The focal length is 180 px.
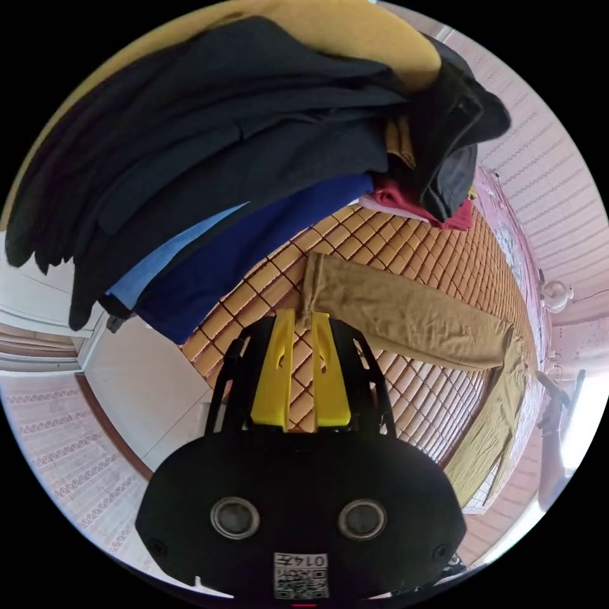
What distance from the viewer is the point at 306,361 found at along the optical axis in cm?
22.1

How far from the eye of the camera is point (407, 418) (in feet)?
0.761

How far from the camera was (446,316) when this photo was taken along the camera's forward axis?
274 millimetres

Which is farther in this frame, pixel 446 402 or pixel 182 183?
pixel 446 402

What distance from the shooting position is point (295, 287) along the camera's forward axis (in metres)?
0.234

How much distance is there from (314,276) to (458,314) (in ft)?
1.002

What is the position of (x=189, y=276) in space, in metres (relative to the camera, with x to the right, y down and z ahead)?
(-0.118, -0.034, 0.156)

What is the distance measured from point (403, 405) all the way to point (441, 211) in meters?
0.292

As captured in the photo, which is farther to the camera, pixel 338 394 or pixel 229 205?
pixel 229 205

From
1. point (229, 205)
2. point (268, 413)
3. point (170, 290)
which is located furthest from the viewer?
point (170, 290)

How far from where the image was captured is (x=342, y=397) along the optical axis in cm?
6.7

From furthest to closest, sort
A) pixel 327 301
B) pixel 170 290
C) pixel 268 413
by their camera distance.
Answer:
1. pixel 327 301
2. pixel 170 290
3. pixel 268 413

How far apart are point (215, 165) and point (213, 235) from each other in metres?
0.062

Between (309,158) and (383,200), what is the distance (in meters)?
0.189

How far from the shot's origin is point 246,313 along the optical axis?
0.217m

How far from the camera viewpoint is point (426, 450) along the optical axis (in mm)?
226

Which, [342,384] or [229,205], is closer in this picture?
[342,384]

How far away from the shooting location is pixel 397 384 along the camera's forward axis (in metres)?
0.237

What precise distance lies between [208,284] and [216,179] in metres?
0.118

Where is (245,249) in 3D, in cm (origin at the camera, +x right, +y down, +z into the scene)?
(-6.2, -6.2, 17.0)

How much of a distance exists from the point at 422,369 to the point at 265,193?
31.8 centimetres

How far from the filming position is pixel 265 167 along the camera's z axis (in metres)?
0.089

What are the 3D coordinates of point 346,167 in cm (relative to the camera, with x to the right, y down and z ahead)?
(3.1, -11.0, 11.0)
